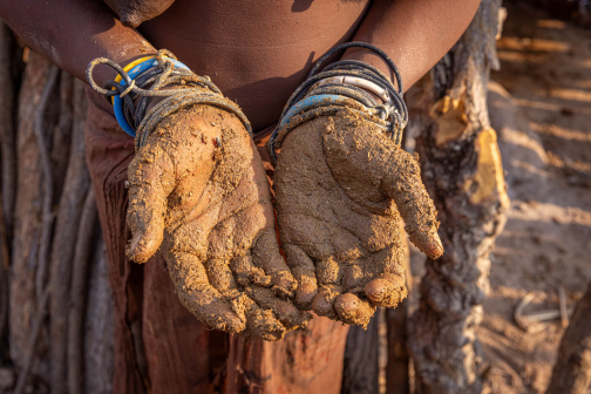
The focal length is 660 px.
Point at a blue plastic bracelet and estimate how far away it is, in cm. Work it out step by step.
Pixel: (310, 103)
Opposite edges: (277, 127), (348, 97)
Span in the image = sqrt((348 - 277)^2 + (127 - 97)^2) = 77 px
Real span: about 5.6 cm
Distance from the camera = focal length * real span / span in the image = 660 * 5.6 / 77 = 48.0 cm
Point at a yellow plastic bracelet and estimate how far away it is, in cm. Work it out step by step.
Pixel: (131, 67)
Opposite edges: (111, 88), (155, 55)
Span in the image = sqrt((155 - 111)^2 + (88 - 55)^2) = 55 px
Real span: about 3.9 cm
Distance from the camera = focal length * real span / span in the image = 660 * 3.9 / 55 = 46.8 cm
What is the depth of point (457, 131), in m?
0.646
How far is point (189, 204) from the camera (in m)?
0.452
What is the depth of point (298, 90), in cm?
50.4
